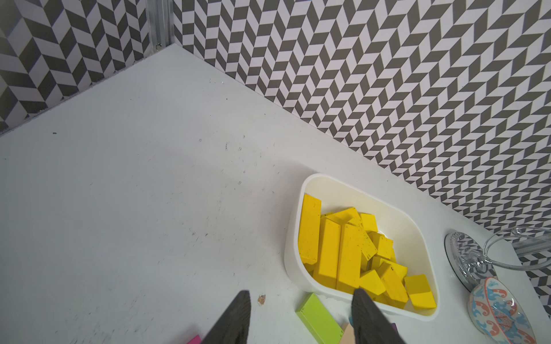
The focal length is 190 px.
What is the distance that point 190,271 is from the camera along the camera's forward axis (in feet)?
0.74

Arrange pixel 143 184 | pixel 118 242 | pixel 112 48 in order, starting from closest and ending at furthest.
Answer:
pixel 118 242, pixel 143 184, pixel 112 48

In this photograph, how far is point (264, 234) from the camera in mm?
286

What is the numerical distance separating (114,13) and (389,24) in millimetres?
457

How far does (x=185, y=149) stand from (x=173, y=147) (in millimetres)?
16

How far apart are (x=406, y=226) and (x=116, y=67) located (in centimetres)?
60.4

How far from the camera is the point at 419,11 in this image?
0.32 meters

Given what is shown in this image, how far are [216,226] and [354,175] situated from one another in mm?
338

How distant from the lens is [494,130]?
1.399 feet

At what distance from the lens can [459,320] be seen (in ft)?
1.24

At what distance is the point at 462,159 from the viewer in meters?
0.49

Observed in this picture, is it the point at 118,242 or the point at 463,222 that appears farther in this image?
the point at 463,222

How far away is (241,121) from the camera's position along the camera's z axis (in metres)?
0.37

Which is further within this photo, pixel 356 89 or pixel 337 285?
pixel 356 89

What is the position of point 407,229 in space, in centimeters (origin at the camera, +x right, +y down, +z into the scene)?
(22.2, 8.2, 37.1)

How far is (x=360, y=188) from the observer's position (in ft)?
1.49

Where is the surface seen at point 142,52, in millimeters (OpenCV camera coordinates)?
(-302, -251, 392)

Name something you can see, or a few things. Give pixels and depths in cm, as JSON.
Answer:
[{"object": "lime-green block", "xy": [319, 320], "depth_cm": 24.9}]
